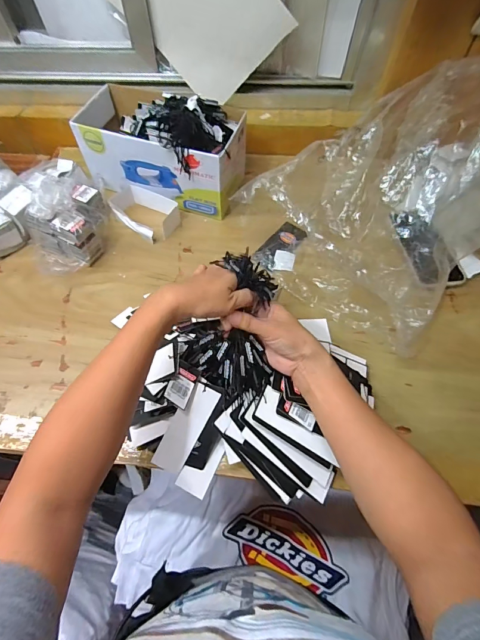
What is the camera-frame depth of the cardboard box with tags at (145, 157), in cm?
61.1
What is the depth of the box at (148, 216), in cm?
61.9
